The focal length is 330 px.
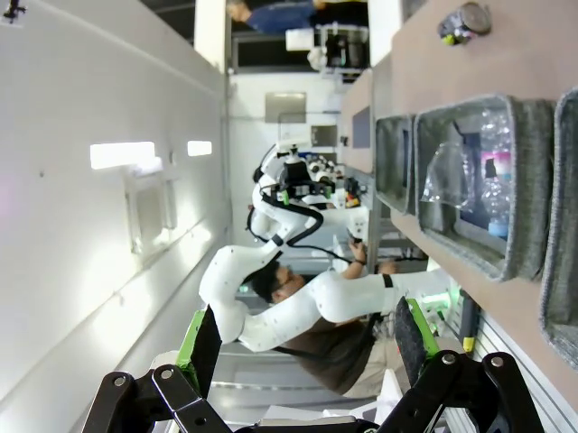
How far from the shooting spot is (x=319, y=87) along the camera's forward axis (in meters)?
6.151

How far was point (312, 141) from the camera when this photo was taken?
635.3cm

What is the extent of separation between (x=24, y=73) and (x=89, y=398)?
6.971 feet

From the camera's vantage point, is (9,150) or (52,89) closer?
(9,150)

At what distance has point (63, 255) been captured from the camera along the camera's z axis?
1760 millimetres

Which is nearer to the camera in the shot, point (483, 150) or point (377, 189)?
point (483, 150)

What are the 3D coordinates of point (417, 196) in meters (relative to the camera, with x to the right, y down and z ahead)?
(0.239, -0.053, 0.575)

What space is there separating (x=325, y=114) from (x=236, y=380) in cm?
500.3

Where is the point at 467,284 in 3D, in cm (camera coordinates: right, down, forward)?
(32.4, 10.8, 53.1)

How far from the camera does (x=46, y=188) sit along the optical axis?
160.2 centimetres

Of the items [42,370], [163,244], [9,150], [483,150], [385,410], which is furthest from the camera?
[163,244]

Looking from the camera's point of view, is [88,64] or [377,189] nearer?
[377,189]

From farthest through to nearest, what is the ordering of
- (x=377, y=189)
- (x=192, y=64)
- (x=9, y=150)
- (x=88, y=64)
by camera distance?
(x=192, y=64)
(x=88, y=64)
(x=9, y=150)
(x=377, y=189)

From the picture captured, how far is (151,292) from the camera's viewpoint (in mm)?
2951

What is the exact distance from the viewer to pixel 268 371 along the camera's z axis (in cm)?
393.1

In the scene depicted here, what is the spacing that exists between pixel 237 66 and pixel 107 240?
4891mm

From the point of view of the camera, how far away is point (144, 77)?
2.821 meters

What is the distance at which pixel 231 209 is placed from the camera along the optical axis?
639.9 cm

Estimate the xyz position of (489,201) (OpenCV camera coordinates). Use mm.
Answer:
(270, -31, 386)

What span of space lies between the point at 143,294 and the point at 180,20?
16.485 feet

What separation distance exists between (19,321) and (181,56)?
142.56 inches

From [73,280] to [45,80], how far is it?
1.297m

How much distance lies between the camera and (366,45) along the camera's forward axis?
181.93 inches
